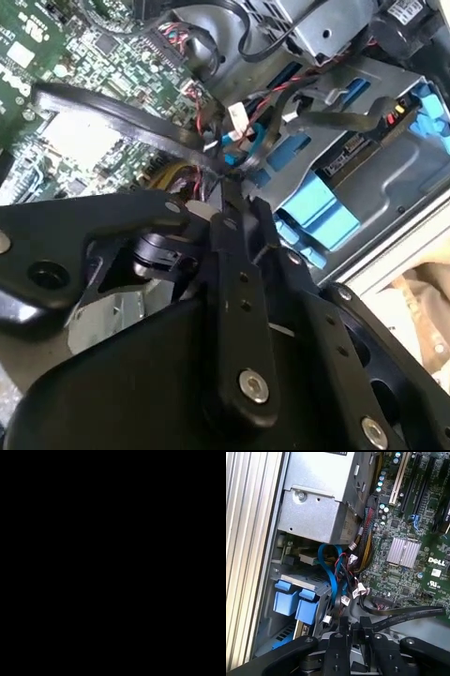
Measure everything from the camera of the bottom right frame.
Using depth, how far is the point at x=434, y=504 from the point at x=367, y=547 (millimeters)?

140mm

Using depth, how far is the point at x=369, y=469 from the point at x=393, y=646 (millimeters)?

238mm

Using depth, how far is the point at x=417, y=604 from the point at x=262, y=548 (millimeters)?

260mm

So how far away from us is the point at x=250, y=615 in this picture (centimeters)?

21.6cm

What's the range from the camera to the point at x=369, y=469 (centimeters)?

25.7cm

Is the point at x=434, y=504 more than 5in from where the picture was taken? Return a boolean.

True

